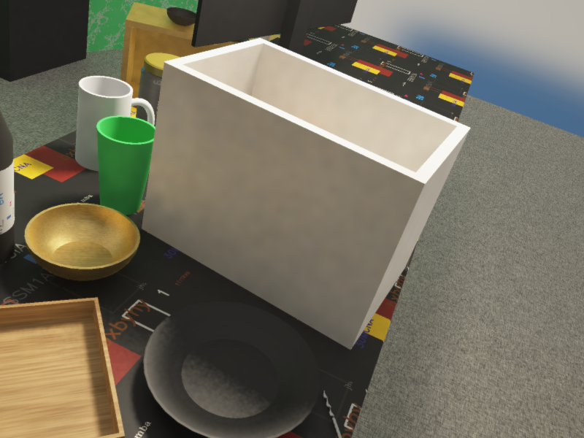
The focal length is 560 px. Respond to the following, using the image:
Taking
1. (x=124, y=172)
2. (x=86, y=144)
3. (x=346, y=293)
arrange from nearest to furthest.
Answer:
(x=346, y=293) < (x=124, y=172) < (x=86, y=144)

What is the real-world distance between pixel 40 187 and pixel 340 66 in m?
0.972

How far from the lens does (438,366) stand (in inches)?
78.18

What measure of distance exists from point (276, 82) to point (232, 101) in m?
0.195

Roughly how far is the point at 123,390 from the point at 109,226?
221 mm

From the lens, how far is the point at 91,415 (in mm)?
476

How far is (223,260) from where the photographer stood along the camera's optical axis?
66.3cm

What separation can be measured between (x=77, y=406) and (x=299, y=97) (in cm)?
45.9

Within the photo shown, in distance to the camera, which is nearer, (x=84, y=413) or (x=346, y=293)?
(x=84, y=413)

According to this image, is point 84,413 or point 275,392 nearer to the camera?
point 84,413

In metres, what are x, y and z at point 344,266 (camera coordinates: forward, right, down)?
(0.585, 0.055, 0.050)

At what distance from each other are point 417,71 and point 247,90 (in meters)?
1.020

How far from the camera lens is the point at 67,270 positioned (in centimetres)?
56.4

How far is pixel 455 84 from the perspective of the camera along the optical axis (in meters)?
1.644

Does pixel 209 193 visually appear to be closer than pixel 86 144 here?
Yes

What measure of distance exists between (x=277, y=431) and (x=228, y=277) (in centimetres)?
22.4

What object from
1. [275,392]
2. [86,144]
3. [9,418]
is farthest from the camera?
[86,144]

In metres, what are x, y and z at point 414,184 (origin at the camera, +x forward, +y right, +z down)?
(0.513, 0.112, -0.032)

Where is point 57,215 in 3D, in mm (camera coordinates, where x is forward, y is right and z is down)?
(640, -268, -4)

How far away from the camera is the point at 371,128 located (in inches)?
28.04

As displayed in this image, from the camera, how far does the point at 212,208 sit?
0.639 m

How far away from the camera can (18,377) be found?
1.600 ft

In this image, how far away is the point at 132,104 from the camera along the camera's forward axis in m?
0.782
